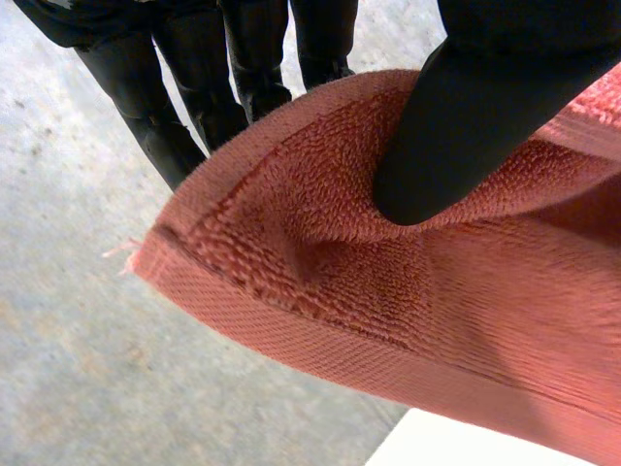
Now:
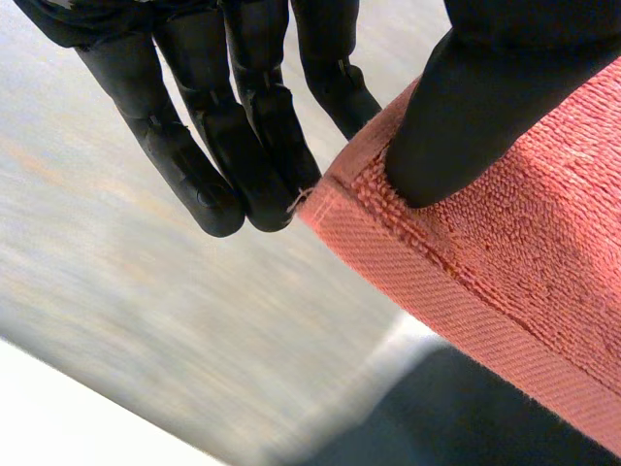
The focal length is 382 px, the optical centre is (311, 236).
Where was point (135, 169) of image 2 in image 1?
[85, 323]
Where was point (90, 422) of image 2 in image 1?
out of view
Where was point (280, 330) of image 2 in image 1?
out of view
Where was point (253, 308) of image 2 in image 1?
out of view
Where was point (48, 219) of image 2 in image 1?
out of view
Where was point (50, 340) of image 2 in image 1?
out of view
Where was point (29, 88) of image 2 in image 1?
[19, 237]
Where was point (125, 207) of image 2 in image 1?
[62, 357]
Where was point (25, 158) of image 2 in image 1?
out of view
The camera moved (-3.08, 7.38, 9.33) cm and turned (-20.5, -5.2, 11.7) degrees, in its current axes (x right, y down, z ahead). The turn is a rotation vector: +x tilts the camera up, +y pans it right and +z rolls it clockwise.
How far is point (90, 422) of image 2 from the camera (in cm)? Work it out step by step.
Match in image 1: out of view, so can't triangulate
Depth ≈ 56.6 cm
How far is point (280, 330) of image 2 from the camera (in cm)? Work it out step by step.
Match in image 1: out of view, so can't triangulate
Depth ≈ 60.6 cm
